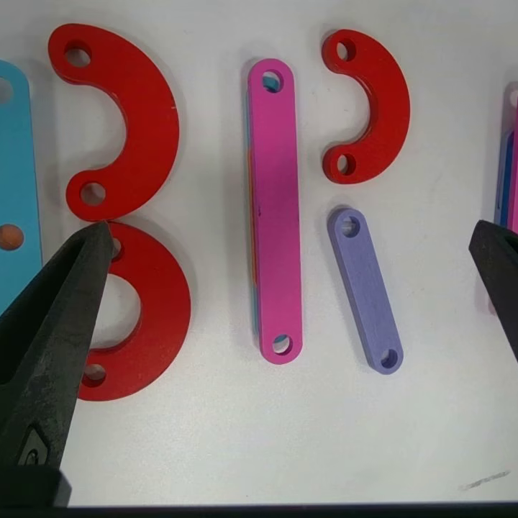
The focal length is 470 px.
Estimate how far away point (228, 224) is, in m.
0.203
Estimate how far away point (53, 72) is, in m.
0.172
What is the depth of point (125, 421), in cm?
19.6
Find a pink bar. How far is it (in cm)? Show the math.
Position in the image: (271, 105)
Edges: (269, 59), (282, 363)
Apparent span = sqrt((282 - 269)^2 + (363 - 59)^2) = 304 px
Physical span ≈ 13.2 cm
Distance = focal length * physical span / apparent span = 470 * 13.2 / 304 = 20.4 cm
